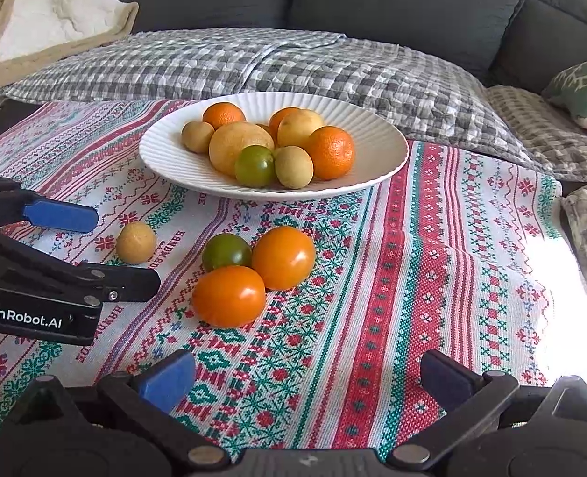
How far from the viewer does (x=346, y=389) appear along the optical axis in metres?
0.139

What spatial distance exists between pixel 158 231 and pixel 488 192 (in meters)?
0.280

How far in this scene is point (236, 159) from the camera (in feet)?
0.806

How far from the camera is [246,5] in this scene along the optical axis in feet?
2.690

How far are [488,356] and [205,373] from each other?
0.141m

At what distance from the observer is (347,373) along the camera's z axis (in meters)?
0.146

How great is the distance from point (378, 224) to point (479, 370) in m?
0.120

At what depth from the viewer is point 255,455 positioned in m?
0.053

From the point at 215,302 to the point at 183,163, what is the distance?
0.137 m

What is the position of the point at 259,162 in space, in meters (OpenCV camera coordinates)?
(-0.022, -0.050, 0.225)

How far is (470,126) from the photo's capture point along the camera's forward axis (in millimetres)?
325

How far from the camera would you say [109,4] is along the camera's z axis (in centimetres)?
89.3

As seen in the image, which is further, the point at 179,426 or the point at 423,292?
the point at 423,292

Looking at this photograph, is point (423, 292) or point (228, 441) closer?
point (228, 441)

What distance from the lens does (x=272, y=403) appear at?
134 millimetres

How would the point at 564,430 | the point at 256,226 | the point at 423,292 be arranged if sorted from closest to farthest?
the point at 564,430, the point at 423,292, the point at 256,226

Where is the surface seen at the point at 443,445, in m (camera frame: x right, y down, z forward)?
(0.029, 0.039, 0.054)

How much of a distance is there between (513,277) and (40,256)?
252 millimetres

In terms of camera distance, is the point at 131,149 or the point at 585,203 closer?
the point at 585,203

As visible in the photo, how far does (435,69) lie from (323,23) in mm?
355

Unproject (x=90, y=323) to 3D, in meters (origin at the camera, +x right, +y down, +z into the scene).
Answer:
(-0.069, 0.027, 0.102)

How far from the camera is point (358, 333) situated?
16.5 cm

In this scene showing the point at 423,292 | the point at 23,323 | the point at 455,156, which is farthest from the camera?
the point at 455,156
